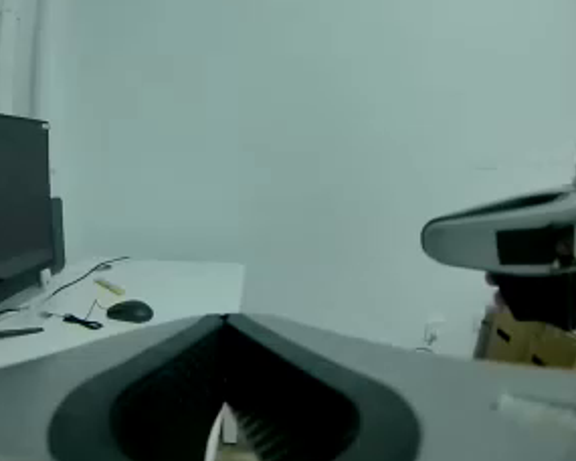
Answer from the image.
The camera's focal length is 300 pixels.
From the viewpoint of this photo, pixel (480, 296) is 1.267 m away.
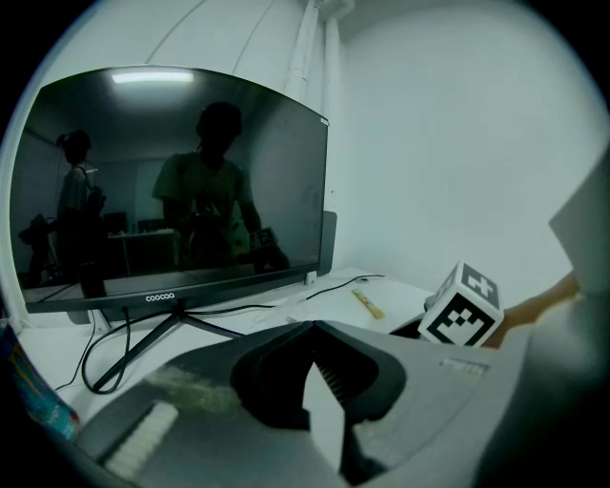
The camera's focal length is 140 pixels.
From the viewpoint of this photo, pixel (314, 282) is 0.495 m away.
